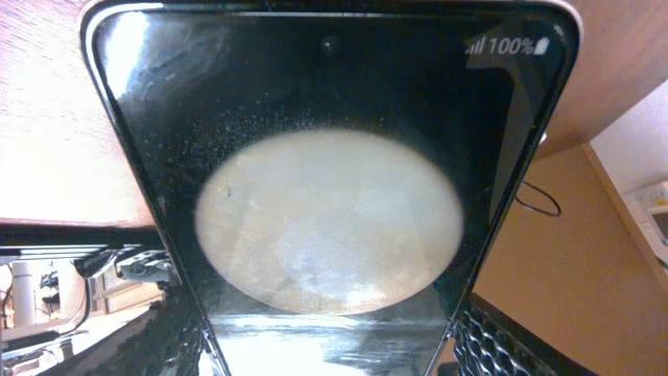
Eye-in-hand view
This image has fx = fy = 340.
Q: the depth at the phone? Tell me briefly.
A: Looks like 2.4 inches.
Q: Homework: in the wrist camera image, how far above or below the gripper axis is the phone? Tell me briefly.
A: Just 2.2 inches up.
